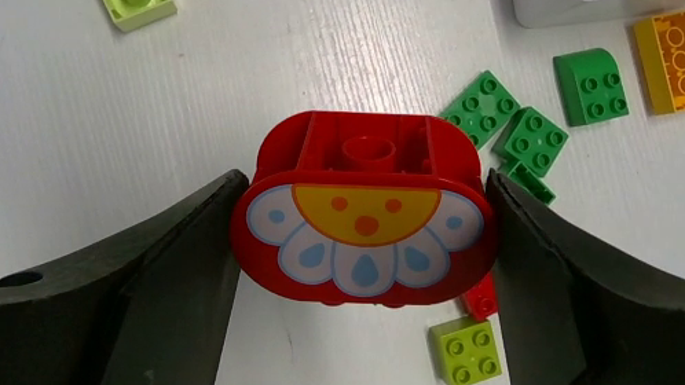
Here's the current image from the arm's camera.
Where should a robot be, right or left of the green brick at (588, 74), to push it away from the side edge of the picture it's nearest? right
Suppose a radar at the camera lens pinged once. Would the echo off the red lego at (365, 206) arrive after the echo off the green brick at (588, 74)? no
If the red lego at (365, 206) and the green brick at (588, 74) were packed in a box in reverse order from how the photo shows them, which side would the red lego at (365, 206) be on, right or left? right
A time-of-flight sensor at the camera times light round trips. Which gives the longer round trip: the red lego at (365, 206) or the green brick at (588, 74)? the green brick
